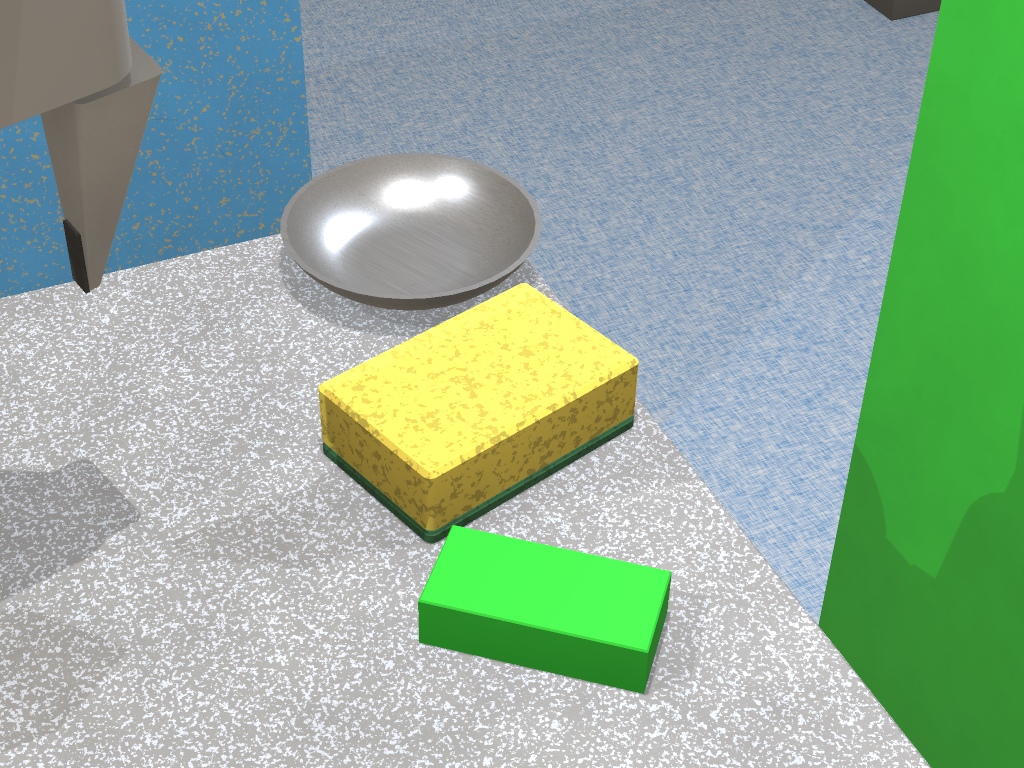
how far the block at column 545, row 608 from the bowl at column 411, row 229
I need it in millimetres. Number only. 279
What depth would a depth sensor at the camera report for the sponge at column 477, row 409 (millimetres)? Number only. 660
Compute the norm of the vector from the spot at pixel column 437, row 479 to the sponge at column 477, row 409. I need it in millimetres. Number only. 41
Which is closest to the camera between the bowl at column 411, row 229 and the block at column 545, row 608? block
